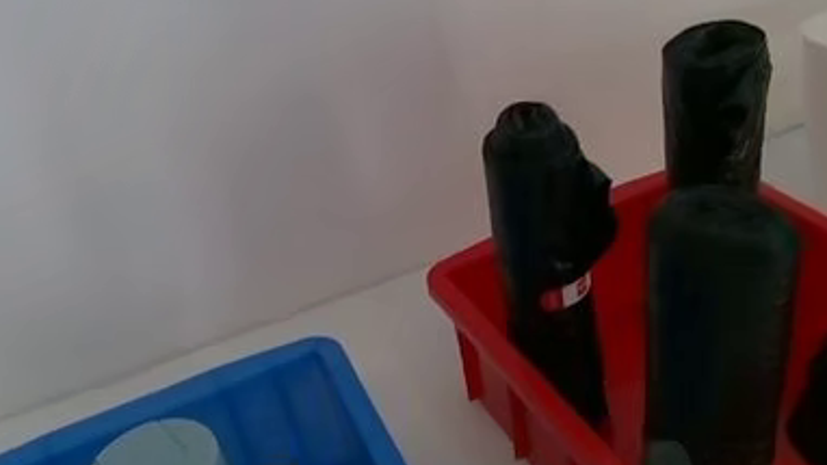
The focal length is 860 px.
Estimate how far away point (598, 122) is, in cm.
54.0
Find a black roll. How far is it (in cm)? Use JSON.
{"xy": [724, 249], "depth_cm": 23.6}
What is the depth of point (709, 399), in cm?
25.9
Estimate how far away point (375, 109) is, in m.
0.470
